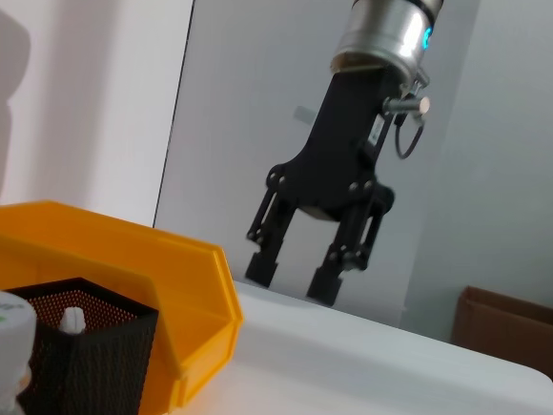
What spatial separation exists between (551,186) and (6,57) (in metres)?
2.564

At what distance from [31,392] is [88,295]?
0.086 metres

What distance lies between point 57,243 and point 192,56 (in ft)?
1.391

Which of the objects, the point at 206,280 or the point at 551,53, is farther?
the point at 551,53

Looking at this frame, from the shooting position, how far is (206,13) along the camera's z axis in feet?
2.833

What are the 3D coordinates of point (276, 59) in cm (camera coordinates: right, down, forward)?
(-0.1, -21.6, 85.3)

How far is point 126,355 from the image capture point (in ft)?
1.146

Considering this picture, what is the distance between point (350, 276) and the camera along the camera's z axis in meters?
0.865

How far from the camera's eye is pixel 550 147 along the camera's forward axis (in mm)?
2605

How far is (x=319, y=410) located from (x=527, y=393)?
296mm

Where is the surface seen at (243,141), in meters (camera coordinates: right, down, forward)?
(-0.050, -0.099, 0.877)

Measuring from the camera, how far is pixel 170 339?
39.2 centimetres

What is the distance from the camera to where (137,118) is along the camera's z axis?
0.795 metres

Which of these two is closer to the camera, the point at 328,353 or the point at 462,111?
the point at 328,353

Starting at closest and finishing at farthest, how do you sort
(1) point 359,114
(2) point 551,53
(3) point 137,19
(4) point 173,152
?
(1) point 359,114
(3) point 137,19
(4) point 173,152
(2) point 551,53

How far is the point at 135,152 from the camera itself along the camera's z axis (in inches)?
32.05

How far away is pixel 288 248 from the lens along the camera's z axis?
876 mm

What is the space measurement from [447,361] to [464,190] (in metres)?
2.101

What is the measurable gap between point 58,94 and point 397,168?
1.508 ft

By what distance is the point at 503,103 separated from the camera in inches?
102.46

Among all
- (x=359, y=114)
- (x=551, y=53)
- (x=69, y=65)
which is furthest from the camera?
(x=551, y=53)

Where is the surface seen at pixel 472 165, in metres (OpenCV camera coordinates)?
(0.897, -0.192, 2.672)

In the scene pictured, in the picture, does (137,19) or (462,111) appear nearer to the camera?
(137,19)
